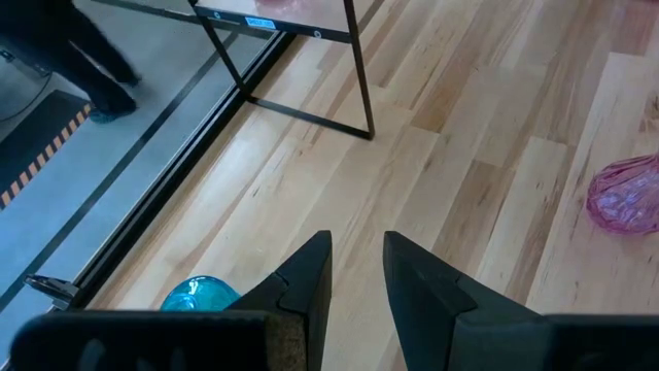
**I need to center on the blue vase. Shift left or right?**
left

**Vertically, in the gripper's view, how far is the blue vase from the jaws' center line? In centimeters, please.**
down: 11.4

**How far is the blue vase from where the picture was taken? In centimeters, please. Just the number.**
26.4

